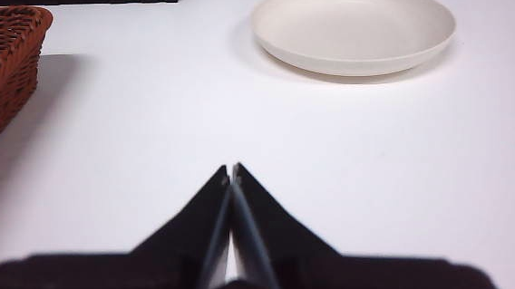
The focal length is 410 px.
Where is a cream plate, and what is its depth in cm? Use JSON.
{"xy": [335, 29], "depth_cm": 45.3}
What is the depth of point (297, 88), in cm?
36.9
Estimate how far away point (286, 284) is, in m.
0.065
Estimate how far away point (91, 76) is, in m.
0.408
